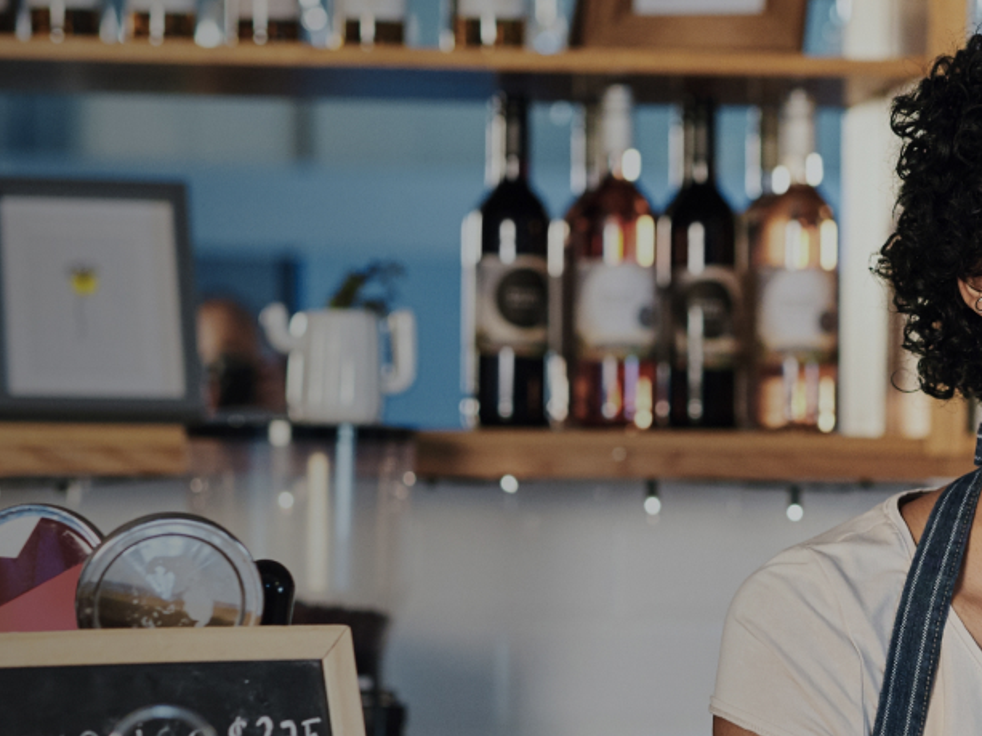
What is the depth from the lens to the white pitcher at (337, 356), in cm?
183.4
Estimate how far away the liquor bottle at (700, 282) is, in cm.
199.2
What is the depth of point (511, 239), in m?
1.979
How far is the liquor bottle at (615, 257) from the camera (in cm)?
197.1
